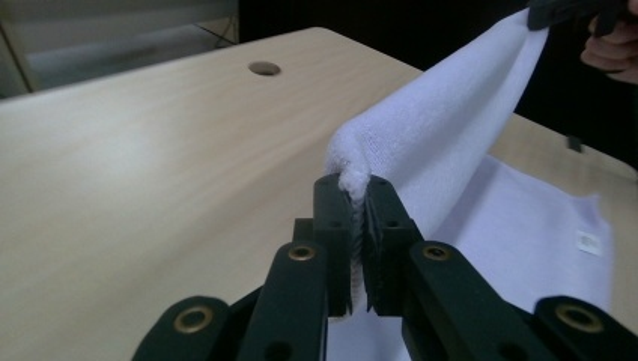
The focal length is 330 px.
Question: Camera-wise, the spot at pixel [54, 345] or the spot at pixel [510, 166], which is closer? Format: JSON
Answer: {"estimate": "spot at pixel [54, 345]"}

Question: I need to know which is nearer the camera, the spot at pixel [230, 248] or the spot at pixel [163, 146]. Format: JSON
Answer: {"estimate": "spot at pixel [230, 248]"}

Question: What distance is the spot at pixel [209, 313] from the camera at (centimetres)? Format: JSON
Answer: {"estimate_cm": 5.8}

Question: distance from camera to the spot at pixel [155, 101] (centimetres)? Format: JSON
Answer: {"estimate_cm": 38.7}

